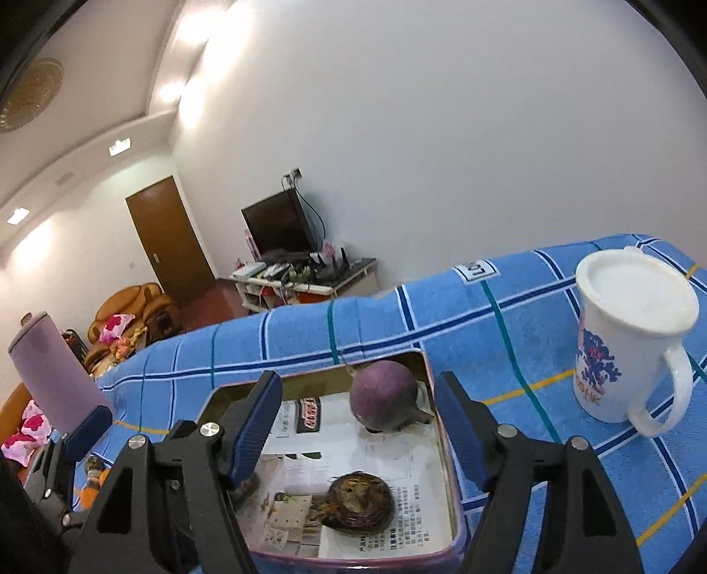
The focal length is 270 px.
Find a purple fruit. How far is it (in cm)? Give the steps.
Pixel: (383, 401)
Edges: (349, 404), (417, 389)
Size in the image = sqrt((417 - 349)^2 + (404 - 389)^2) = 70 px
Physical size ≈ 4.7 cm
Depth = focal length * physical size / size in the image = 270 * 4.7 / 70 = 18.1 cm
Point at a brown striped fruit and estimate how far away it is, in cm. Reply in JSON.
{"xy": [359, 498], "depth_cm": 12.5}
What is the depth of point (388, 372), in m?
0.17
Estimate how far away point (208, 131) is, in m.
2.08
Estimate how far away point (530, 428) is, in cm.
14.9
